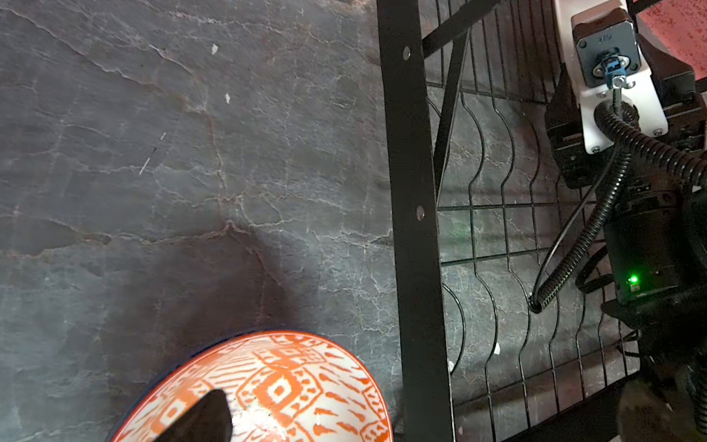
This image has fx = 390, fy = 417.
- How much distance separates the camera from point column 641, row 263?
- It's roughly 0.215 metres from the lens.
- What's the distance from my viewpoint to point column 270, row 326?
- Its depth is about 0.251 metres.
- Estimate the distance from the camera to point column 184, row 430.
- 0.090 metres or so.
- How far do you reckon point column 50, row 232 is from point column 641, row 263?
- They're about 0.318 metres apart.
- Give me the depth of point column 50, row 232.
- That's 0.217 metres.
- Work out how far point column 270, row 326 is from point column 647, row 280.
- About 0.228 metres, straight-line.
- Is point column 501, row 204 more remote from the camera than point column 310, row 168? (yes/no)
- Yes.
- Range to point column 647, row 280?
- Roughly 0.212 metres from the viewpoint.
